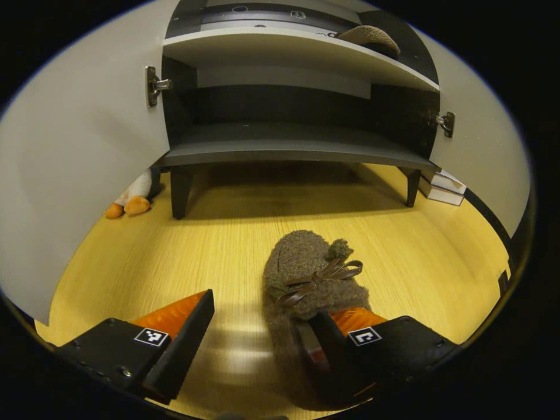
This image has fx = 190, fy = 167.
the plush toy at (134,198) distance from viewpoint (cm) = 23.6
3D distance between the plush toy at (134,198) and the wooden floor at (212,244) (cm) = 16.8
Distance (the spot at (170,224), the open shoe cabinet at (289,148)) (cm) = 20.4
depth to the spot at (399,274) (cm) = 20.0
direct distance the spot at (326,308)–the spot at (311,230) (cm) = 15.9
